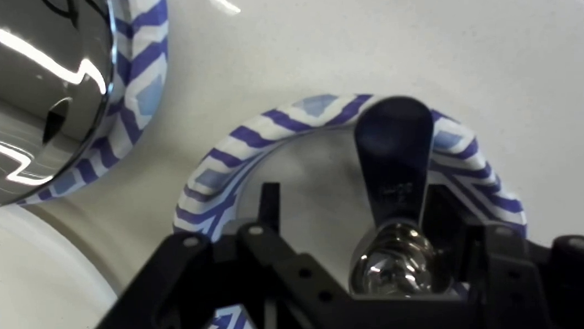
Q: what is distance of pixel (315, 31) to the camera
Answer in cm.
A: 16.8 cm
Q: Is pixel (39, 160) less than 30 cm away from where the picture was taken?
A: yes
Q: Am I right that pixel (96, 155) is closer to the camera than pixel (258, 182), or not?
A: yes
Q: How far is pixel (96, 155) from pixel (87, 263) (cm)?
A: 7.6 cm
